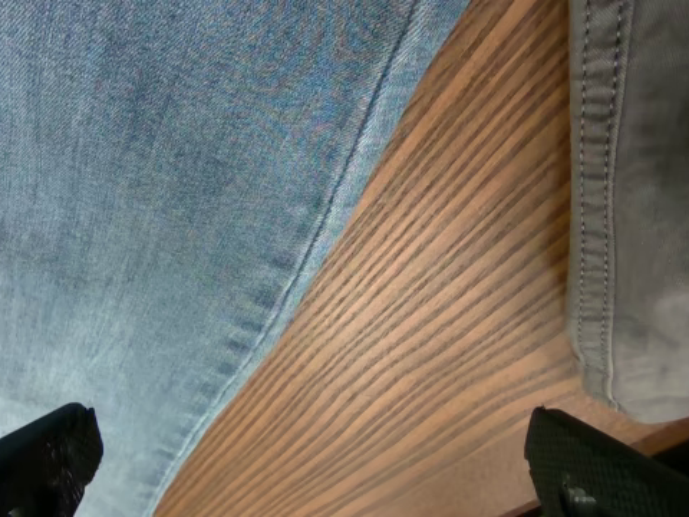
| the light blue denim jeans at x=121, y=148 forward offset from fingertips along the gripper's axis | 70 mm |
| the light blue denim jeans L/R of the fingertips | Left |
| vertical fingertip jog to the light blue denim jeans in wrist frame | Up 43 mm |
